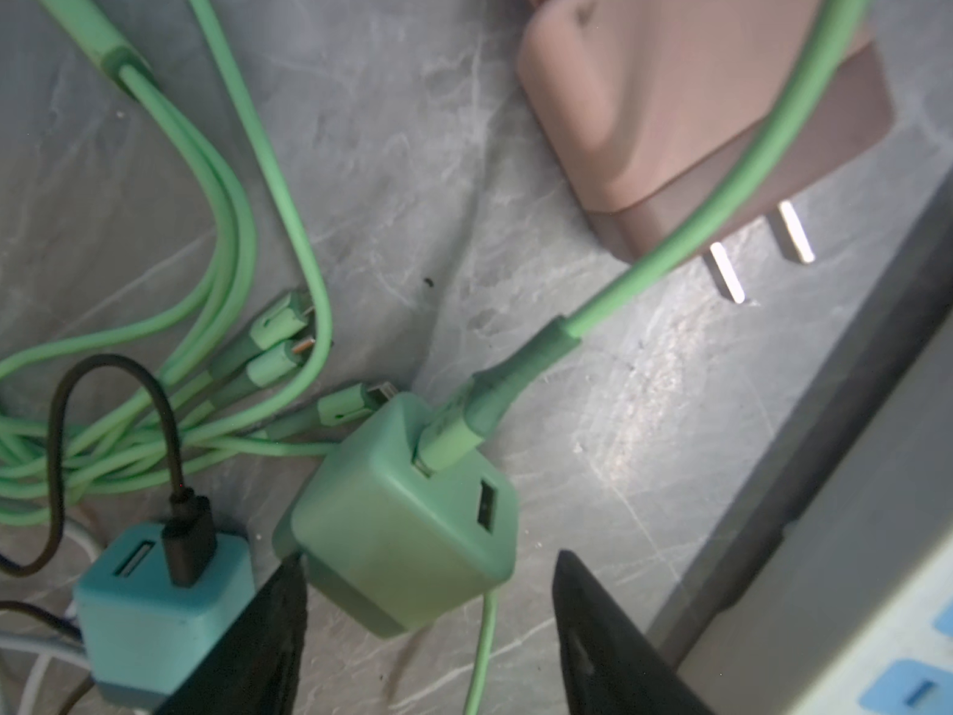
Q1. Does the teal cube charger near <159, 616> sit on the left-hand side of the gripper in this picture? Yes or no?
A1. yes

Q2. Forward distance along the gripper's axis, fingertips to the dusty-pink flat-pronged adapter near <622, 111>? In centimetres, please.
A2. 1.1

Q3. The gripper should point straight at the dusty-pink flat-pronged adapter near <622, 111>. How far must it move in each in-plane direction? In centimetres, please. Use signs: + is right and down.
A3. (+3.1, -8.9)

Q4. What left/right and up/down correction puts the small sage-green cube-shaped charger plug near <400, 534> dead ahead of the jaws? In centimetres, please. Positive means right and down.
A4. (-0.6, -1.9)

